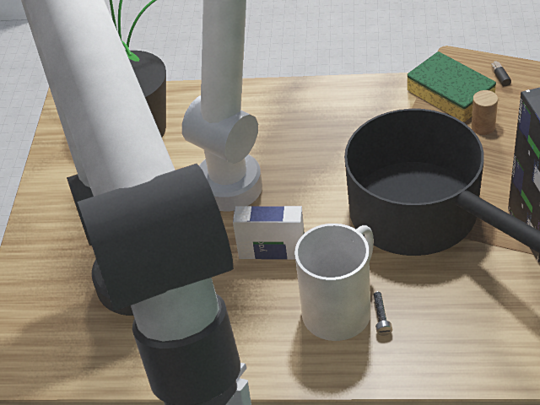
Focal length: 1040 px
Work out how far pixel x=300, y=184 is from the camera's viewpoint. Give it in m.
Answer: 1.39
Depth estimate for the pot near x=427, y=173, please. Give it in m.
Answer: 1.38
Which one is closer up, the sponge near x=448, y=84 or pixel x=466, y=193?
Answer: pixel x=466, y=193
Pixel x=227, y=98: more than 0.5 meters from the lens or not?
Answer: Yes.
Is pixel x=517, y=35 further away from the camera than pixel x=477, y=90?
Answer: Yes.
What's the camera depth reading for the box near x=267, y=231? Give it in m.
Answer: 1.27
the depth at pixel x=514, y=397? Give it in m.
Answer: 1.14
